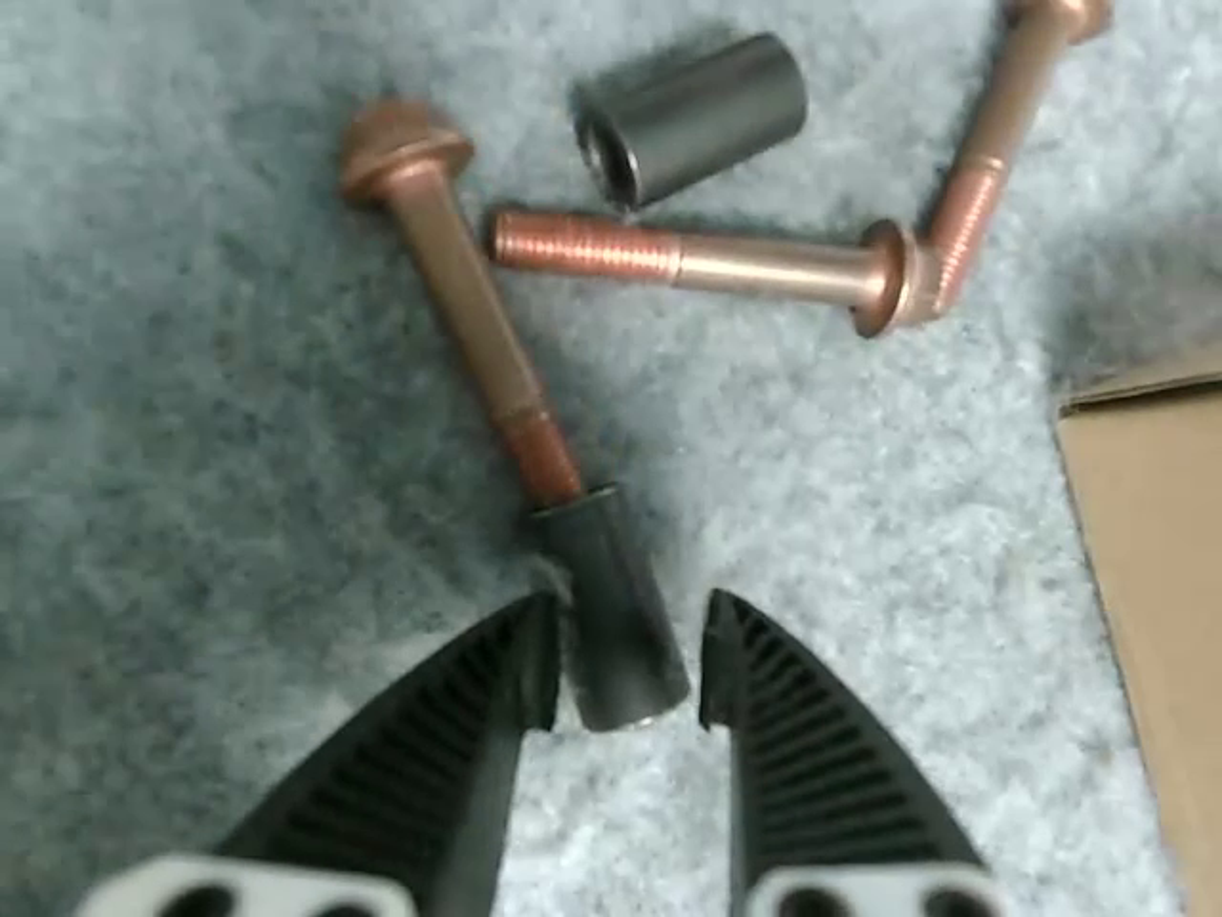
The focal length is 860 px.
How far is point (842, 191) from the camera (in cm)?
15.1
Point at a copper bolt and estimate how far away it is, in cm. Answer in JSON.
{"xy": [461, 287], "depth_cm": 12.1}
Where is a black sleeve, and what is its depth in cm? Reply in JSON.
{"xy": [615, 612], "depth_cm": 11.3}
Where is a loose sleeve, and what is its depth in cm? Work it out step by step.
Pixel: (692, 115)
Opposite edges: (582, 156), (802, 79)
Span in pixels = sqrt((802 - 582)**2 + (156 - 79)**2) = 233 px
True span ~ 3.6 cm
Depth = focal length * true span / span in pixels = 860 * 3.6 / 233 = 13.3 cm
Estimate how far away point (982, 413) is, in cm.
15.8
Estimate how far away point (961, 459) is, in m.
0.156
